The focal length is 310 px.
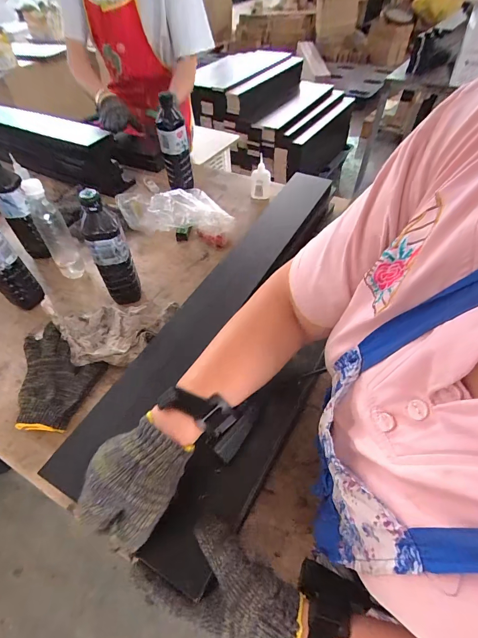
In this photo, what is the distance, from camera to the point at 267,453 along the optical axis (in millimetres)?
424

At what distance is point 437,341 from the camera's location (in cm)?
18.3

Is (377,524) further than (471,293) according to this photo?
Yes

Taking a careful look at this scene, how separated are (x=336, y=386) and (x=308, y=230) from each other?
0.45 meters

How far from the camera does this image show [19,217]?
0.65 m

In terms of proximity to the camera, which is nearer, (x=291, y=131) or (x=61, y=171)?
(x=61, y=171)

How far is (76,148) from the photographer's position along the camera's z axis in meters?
0.84

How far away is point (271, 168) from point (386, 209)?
2.27 metres

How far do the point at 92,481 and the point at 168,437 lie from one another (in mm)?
75

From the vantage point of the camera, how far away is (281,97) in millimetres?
2489

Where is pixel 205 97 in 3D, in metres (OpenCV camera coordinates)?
(-0.233, -1.392, 2.262)

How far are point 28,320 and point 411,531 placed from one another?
0.68 m

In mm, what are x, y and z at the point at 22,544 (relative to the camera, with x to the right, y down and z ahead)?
(-767, 801, 958)

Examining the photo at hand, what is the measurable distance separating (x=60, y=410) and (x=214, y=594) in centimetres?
34.0

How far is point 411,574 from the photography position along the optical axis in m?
0.18

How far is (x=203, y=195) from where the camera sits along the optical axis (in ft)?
2.55

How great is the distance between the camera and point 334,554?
0.883ft

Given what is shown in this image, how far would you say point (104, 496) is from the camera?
24.5 cm

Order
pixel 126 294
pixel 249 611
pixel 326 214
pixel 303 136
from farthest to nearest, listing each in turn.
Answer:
pixel 303 136 → pixel 326 214 → pixel 126 294 → pixel 249 611

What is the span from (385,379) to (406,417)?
28mm

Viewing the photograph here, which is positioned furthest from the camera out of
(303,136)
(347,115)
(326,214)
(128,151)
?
(347,115)

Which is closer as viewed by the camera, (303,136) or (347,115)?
(303,136)

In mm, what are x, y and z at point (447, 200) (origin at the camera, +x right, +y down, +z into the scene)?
(118, -64, 197)
